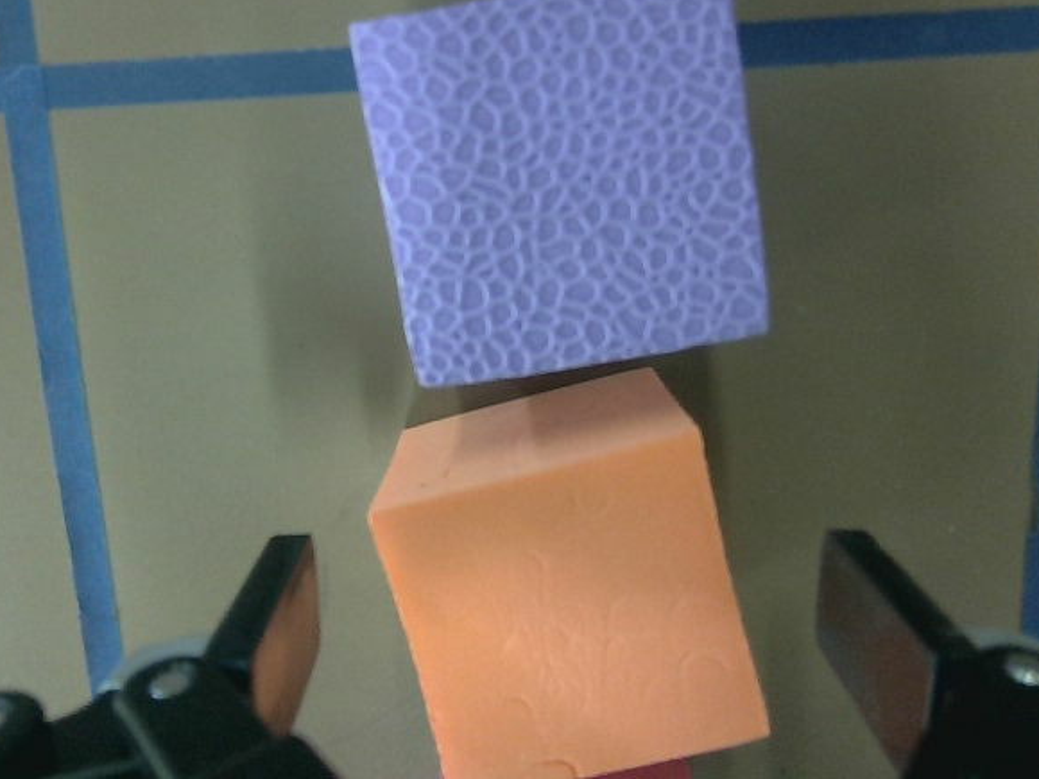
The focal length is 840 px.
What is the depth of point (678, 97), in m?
0.128
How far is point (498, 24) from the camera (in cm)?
12.6
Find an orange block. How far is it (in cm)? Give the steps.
Location: (547, 529)
Edge pixels: (405, 627), (722, 548)
Apparent size = sqrt((722 - 405)^2 + (627 - 548)^2) = 327 px
Actual size ≈ 5.7 cm
Depth = focal length * actual size / apparent size = 840 * 5.7 / 327 = 14.6 cm
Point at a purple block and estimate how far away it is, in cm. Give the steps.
Location: (558, 129)
Edge pixels: (386, 210), (749, 141)
Apparent size = sqrt((749 - 386)^2 + (210 - 141)^2) = 369 px
Actual size ≈ 5.7 cm
Depth = focal length * actual size / apparent size = 840 * 5.7 / 369 = 13.0 cm
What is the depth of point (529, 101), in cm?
12.9
